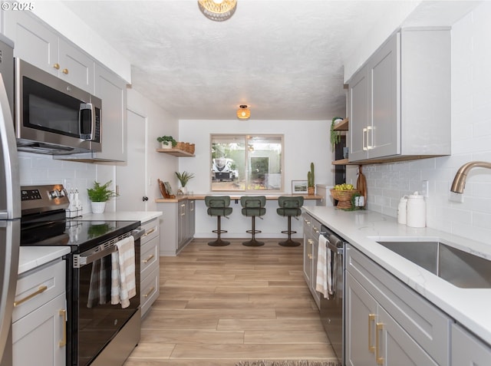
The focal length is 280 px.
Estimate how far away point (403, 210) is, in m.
2.129
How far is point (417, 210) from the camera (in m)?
1.982
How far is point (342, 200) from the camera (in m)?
3.150
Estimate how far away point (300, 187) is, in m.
5.988
